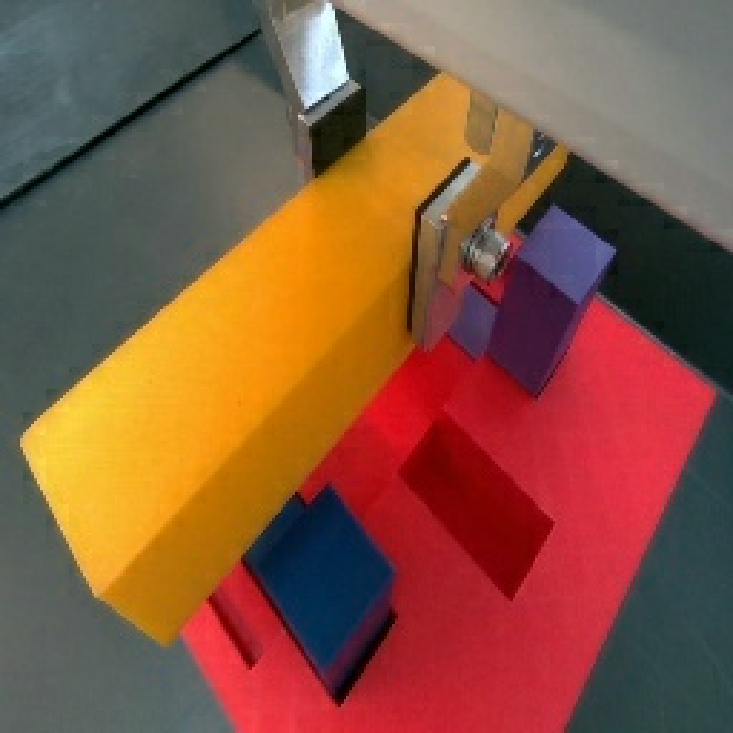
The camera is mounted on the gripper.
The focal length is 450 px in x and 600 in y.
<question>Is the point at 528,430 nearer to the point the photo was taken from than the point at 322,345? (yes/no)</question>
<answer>no</answer>
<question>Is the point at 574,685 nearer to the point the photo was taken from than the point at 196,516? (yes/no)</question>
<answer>no</answer>
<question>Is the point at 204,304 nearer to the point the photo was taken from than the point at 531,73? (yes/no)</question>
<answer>no</answer>
